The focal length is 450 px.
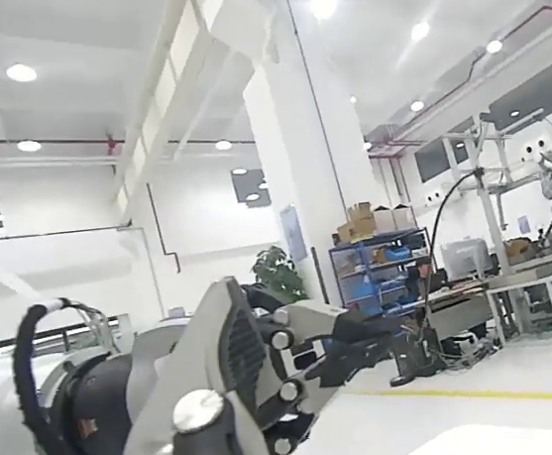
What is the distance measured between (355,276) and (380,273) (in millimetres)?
340

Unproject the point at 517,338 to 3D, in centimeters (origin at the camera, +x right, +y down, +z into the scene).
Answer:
(244.3, 117.4, 407.7)

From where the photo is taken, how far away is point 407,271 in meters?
5.490

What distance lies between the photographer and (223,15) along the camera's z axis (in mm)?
6979

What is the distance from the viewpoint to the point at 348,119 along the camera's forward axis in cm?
697.9

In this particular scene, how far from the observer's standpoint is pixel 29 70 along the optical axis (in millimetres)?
10974

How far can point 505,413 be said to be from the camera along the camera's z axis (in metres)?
2.372

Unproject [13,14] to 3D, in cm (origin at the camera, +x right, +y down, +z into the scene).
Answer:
(-389.0, -347.2, 973.6)

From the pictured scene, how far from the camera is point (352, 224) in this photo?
595.4 centimetres

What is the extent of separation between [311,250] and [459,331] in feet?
8.328

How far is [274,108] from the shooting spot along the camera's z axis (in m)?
6.669

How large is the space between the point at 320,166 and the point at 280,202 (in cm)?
78.0

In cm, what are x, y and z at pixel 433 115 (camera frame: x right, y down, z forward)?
(365.2, -270.6, 1014.7)

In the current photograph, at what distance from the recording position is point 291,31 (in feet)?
23.255

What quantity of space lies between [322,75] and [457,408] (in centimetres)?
556.7

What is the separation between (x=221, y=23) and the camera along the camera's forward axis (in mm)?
7106
